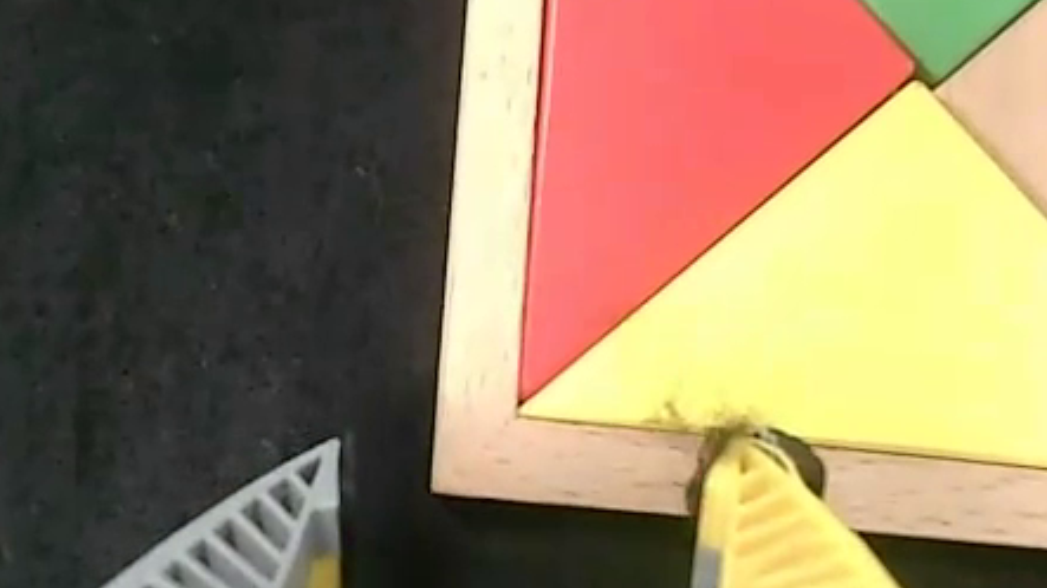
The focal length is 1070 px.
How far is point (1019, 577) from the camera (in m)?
0.136
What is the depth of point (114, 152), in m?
0.141
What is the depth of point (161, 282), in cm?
13.9
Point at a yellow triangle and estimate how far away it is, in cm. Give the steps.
Position in the image: (896, 305)
Endpoints: (855, 446), (889, 100)
Apparent span = √((889 − 855)² + (446 − 100)²) = 348 px
Actual span ≈ 4.5 cm
Depth = focal length × actual span / apparent span = 1070 × 4.5 / 348 = 13.8 cm
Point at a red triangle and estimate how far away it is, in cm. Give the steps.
Position in the image: (712, 55)
Endpoints: (543, 66), (892, 90)
Apparent span = √((892 − 543)² + (90 − 66)²) = 350 px
Actual span ≈ 4.5 cm
Depth = focal length × actual span / apparent span = 1070 × 4.5 / 350 = 13.8 cm
